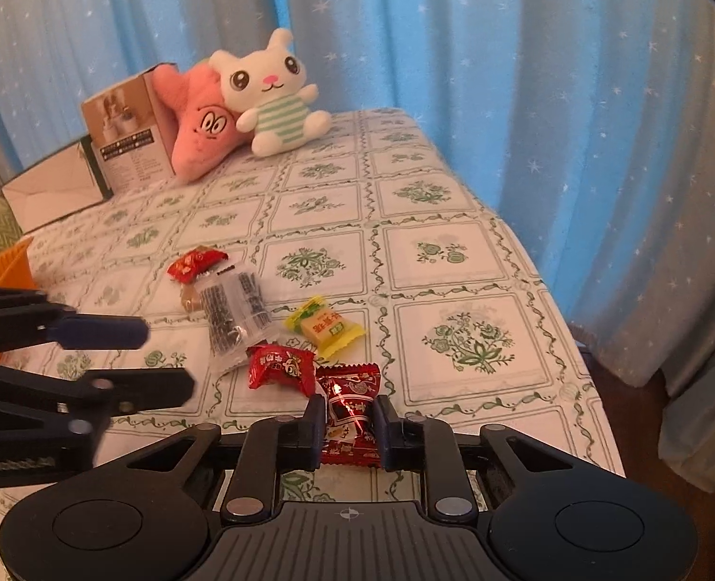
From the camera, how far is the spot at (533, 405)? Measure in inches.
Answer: 6.6 in
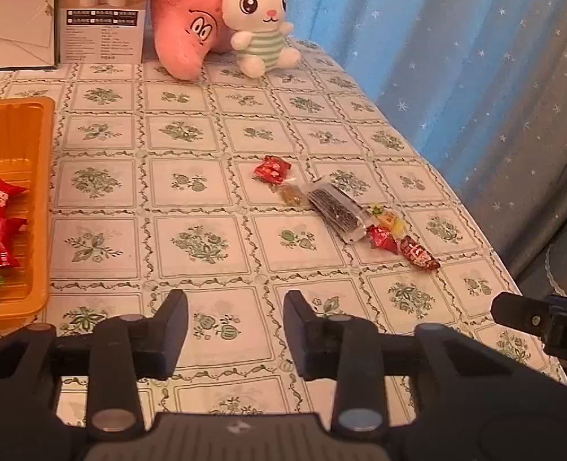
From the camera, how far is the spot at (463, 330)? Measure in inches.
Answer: 16.1 in
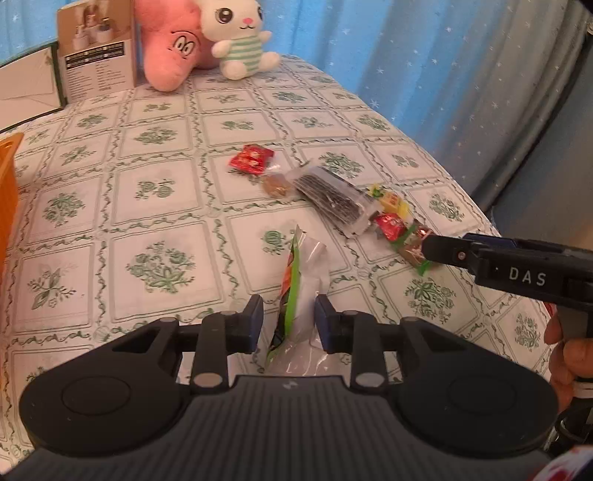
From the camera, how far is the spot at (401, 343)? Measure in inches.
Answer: 3.4 in
